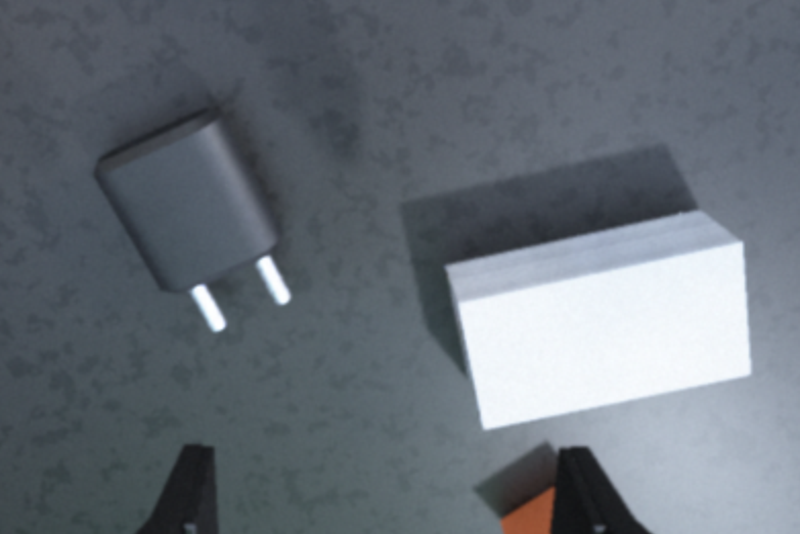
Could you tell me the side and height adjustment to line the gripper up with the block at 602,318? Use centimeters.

right: 5.6 and up: 1.5

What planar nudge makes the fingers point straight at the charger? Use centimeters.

left: 4.4 and up: 4.3

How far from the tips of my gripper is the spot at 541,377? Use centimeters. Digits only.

6.2

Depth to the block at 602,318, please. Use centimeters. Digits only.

19.2

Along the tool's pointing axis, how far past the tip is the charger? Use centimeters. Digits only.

4.8

